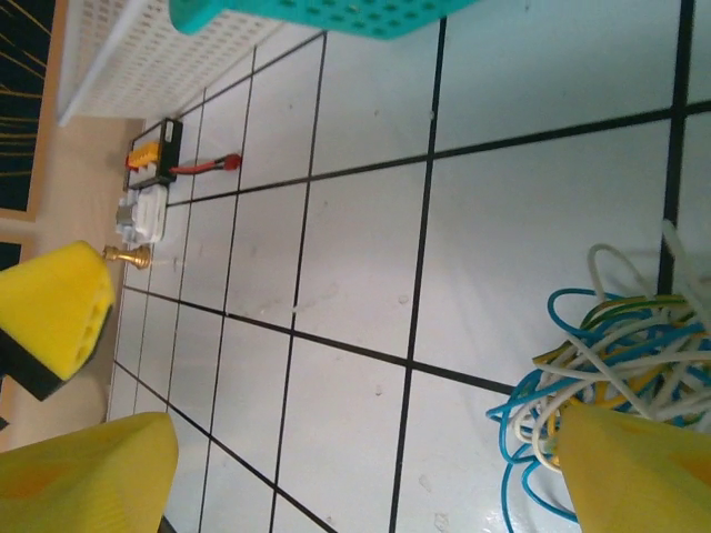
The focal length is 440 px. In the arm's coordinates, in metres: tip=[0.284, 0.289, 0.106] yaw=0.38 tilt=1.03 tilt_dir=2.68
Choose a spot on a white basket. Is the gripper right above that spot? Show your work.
White basket: at (129, 66)
Going straight down, the gripper lands at: (564, 405)
Gap right in the image ≈ -0.262 m
Gap up in the image ≈ 0.249 m
Image right, in the arm's axes = (cos(yaw), sin(yaw)) = (cos(0.38), sin(0.38)) = (0.929, 0.371)
Image up, in the arm's axes = (-sin(yaw), cos(yaw)) = (-0.371, 0.929)
Move = gap right × image right + gap up × image up = -0.262 × (0.929, 0.371) + 0.249 × (-0.371, 0.929) = (-0.336, 0.134) m
Goal = tip + move = (0.284, 0.289) + (-0.336, 0.134) = (-0.052, 0.423) m
Length of the move = √((-0.336)² + 0.134²) = 0.362 m
Lined up (within 0.02 m)? 0.362 ≥ 0.02, so no
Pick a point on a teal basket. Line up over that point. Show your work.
Teal basket: at (381, 19)
Going straight down, the gripper lands at: (564, 405)
Gap right in the image ≈ -0.047 m
Gap up in the image ≈ 0.174 m
Image right, in the arm's axes = (cos(yaw), sin(yaw)) = (cos(0.38), sin(0.38)) = (0.929, 0.371)
Image up, in the arm's axes = (-sin(yaw), cos(yaw)) = (-0.371, 0.929)
Move = gap right × image right + gap up × image up = -0.047 × (0.929, 0.371) + 0.174 × (-0.371, 0.929) = (-0.108, 0.144) m
Goal = tip + move = (0.284, 0.289) + (-0.108, 0.144) = (0.176, 0.433) m
Length of the move = √((-0.108)² + 0.144²) = 0.180 m
Lined up to begin with (within 0.02 m)? 0.180 ≥ 0.02, so no
